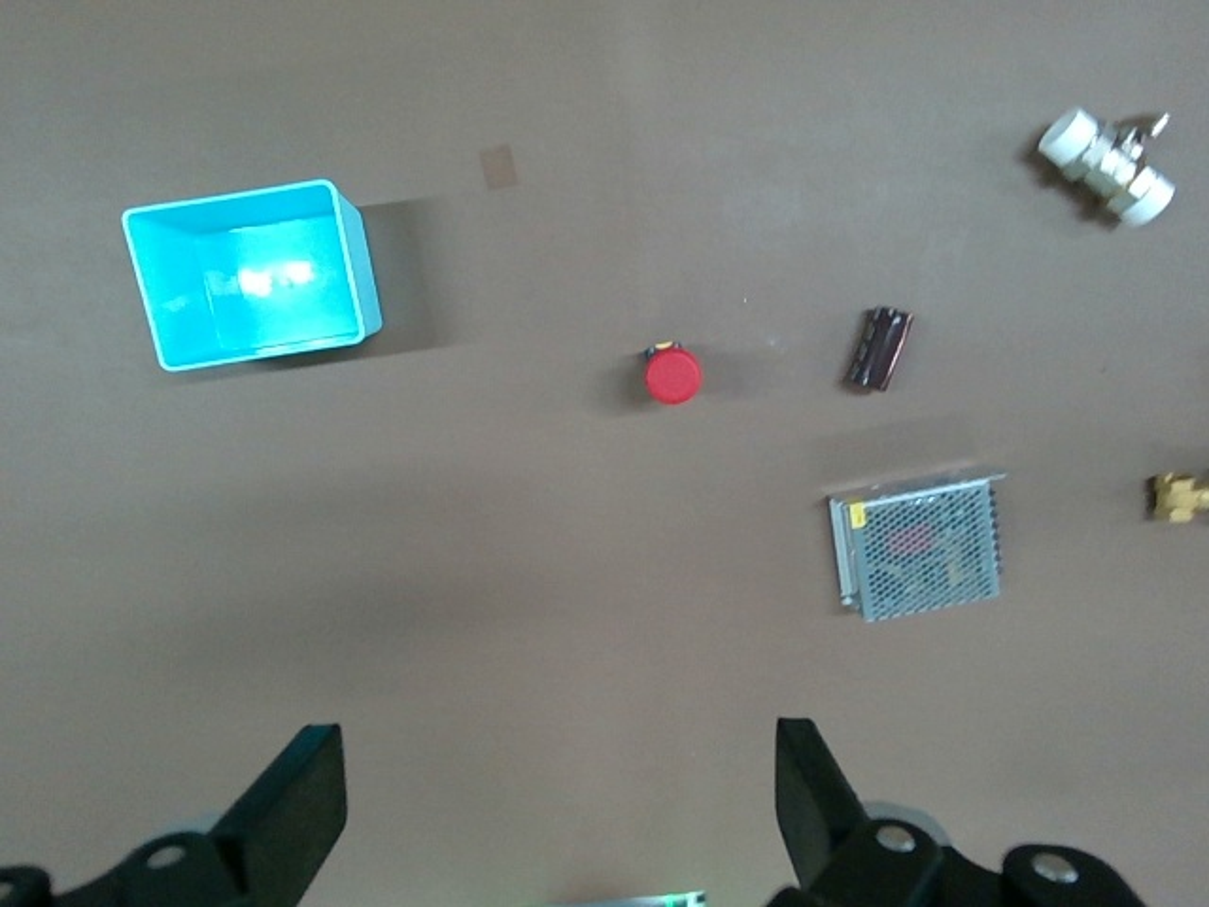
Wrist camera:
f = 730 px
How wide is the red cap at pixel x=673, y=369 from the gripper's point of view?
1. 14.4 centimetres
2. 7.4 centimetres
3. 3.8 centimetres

3

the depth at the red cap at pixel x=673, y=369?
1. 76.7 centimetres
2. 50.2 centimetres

2

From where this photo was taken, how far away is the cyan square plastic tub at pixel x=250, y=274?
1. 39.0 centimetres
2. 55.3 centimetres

2

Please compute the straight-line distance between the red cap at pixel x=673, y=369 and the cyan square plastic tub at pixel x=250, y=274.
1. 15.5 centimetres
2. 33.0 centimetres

2

